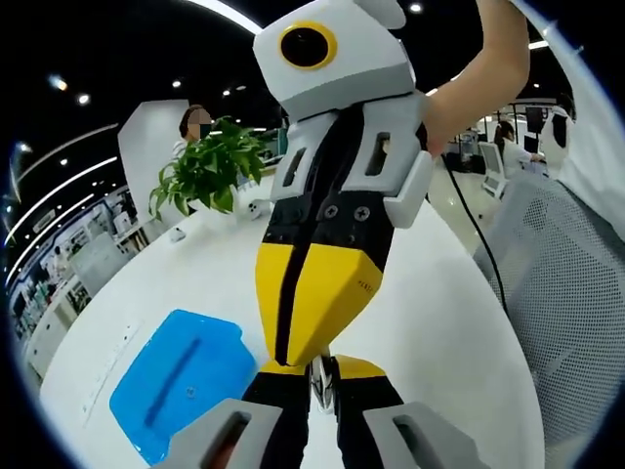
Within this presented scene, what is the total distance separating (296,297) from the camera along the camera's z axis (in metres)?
0.070

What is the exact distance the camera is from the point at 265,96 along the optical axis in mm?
2924

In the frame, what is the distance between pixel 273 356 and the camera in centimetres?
7.2

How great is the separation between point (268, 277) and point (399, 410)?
2.73 inches

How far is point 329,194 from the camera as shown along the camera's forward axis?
7.6cm

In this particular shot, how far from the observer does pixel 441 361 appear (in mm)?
150

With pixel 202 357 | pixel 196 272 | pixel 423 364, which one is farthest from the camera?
pixel 196 272

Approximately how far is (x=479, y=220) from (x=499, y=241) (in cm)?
202.4

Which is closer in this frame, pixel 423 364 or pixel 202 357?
pixel 423 364

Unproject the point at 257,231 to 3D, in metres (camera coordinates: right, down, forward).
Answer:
(-0.174, -0.059, 0.514)

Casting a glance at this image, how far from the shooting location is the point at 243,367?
0.563 ft

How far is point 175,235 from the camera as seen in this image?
2.083 feet

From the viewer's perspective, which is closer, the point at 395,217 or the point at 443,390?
the point at 395,217

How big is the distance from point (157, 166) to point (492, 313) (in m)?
3.208

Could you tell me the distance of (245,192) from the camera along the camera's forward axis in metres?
1.091

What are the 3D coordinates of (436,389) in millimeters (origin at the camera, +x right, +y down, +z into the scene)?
(96, 116, 129)

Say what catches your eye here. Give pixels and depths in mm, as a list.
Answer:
- thin metal tweezers (321, 379): 95 mm

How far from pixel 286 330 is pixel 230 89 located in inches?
162.31
